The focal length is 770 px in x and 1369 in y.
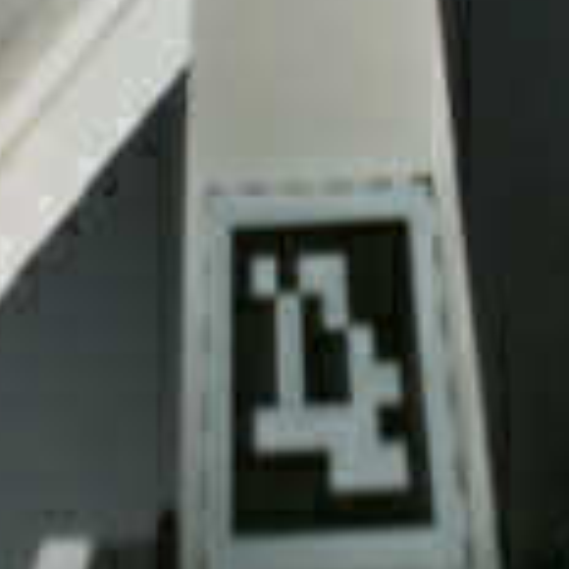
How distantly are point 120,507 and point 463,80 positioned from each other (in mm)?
202

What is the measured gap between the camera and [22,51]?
0.848 feet

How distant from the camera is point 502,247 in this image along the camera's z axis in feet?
1.092

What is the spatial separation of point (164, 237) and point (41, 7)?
76 millimetres

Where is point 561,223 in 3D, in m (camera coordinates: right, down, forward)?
(0.118, -0.015, 0.329)

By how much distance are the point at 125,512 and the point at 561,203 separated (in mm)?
219

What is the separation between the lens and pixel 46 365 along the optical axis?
339mm

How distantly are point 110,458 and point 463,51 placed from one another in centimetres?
19.4

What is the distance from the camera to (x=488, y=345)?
1.169 feet

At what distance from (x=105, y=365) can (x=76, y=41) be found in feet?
0.388

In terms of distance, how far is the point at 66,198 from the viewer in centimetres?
26.7

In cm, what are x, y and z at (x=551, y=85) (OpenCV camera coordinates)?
(10.4, -4.4, 30.0)

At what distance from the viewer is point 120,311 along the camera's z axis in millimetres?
329

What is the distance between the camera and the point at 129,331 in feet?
1.096

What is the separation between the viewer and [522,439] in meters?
0.386

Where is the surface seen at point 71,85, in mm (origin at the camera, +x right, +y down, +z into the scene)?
(-69, -36, 249)

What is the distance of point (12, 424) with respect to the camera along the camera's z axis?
1.156 feet
